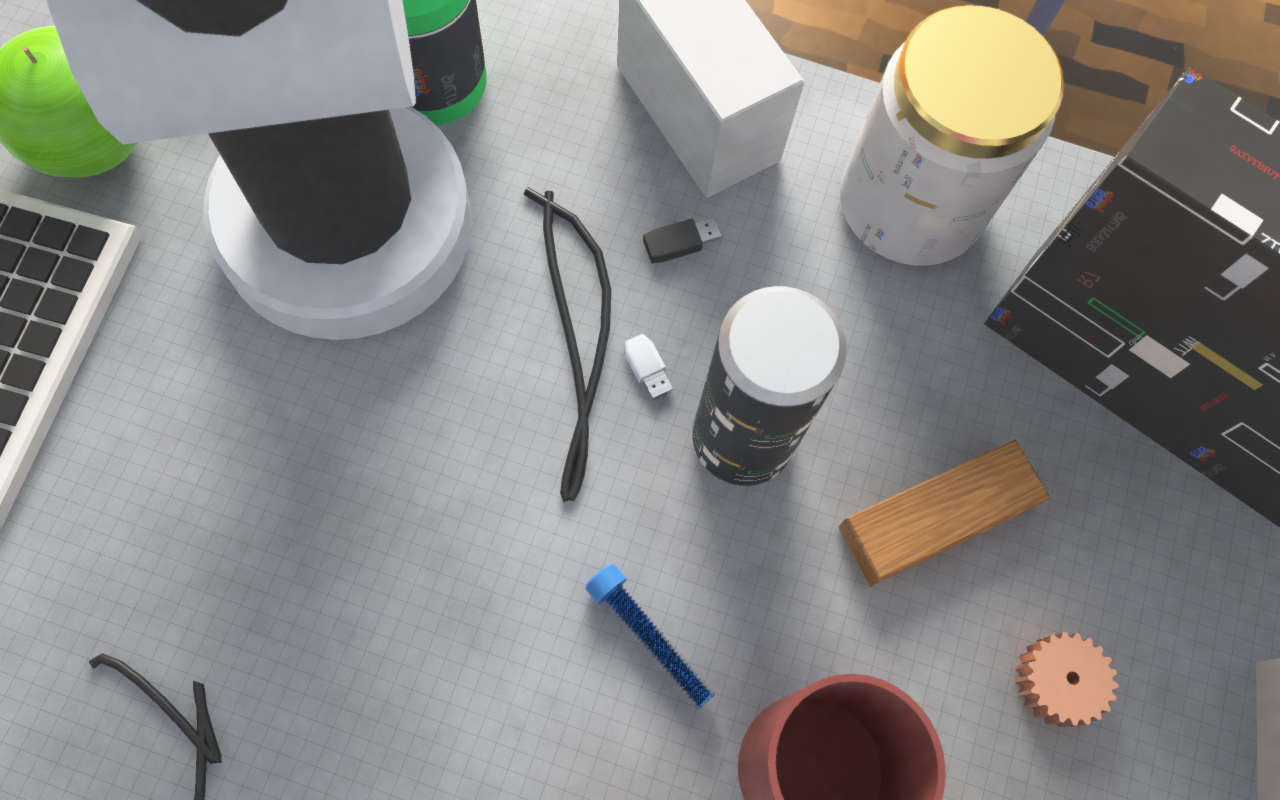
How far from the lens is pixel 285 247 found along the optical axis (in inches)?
22.13

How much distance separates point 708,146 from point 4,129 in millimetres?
357

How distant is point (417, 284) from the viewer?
1.866 ft

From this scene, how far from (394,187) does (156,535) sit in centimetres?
20.9

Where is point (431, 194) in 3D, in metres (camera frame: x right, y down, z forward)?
(-0.109, -0.107, 0.583)

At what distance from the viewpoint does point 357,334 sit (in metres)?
0.58

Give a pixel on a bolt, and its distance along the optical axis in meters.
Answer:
(645, 631), 0.534 meters

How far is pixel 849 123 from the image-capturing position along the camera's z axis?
0.65 meters

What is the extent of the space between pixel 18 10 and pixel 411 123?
0.26m

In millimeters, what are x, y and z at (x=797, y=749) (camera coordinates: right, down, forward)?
(75, 165, 528)

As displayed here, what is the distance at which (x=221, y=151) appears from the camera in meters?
0.49

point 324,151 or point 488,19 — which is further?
point 488,19

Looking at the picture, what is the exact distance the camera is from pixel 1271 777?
526mm

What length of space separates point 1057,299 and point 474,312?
299 millimetres

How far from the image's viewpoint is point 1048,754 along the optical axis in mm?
536

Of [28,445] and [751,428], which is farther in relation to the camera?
[28,445]

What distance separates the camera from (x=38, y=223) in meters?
0.59

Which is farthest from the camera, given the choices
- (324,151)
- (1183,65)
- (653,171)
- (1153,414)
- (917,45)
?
(1183,65)
